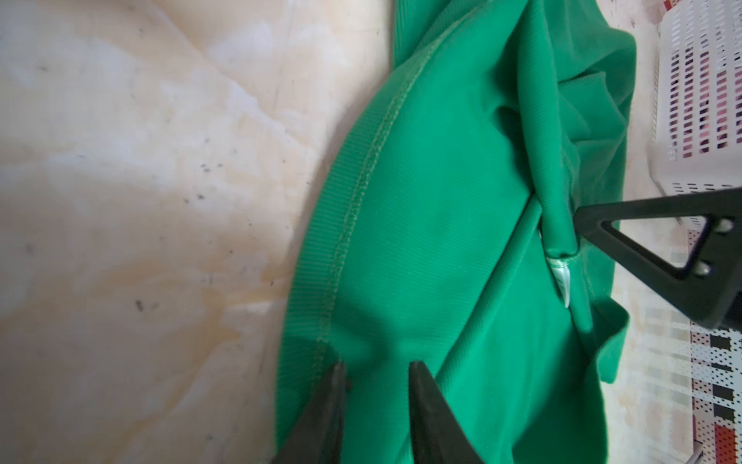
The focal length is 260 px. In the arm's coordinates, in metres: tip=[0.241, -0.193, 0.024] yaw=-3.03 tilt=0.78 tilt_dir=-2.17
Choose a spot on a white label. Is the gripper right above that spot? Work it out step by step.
White label: pixel (562, 281)
Going straight down, the gripper lands at: (364, 373)
Offset right in the image ≈ 0.151 m
Offset up in the image ≈ 0.024 m
Image right, in the arm's axes = (cos(yaw), sin(yaw)) = (cos(-3.03), sin(-3.03)) = (-0.994, -0.111)
Image up, in the arm's axes = (-sin(yaw), cos(yaw)) = (0.111, -0.994)
Move = offset right × image right + offset up × image up = 0.151 × (-0.994, -0.111) + 0.024 × (0.111, -0.994) = (-0.147, -0.041) m
Target = tip + move = (0.241, -0.193) + (-0.147, -0.041) = (0.094, -0.234) m
Distance to move = √((-0.147)² + (-0.041)²) = 0.153 m
Lined up (within 0.02 m)? 0.153 ≥ 0.02, so no
